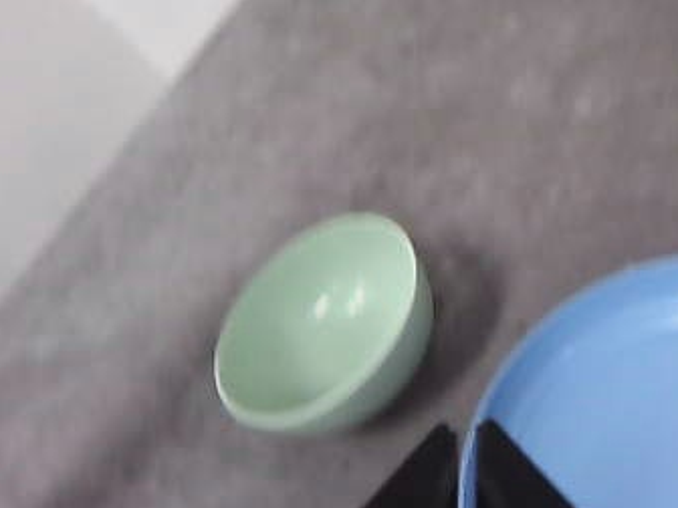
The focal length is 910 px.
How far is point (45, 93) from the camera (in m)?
1.369
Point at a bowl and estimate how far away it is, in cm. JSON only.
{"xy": [325, 321], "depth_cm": 56.4}
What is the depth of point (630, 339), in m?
0.444
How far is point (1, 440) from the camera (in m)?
0.678
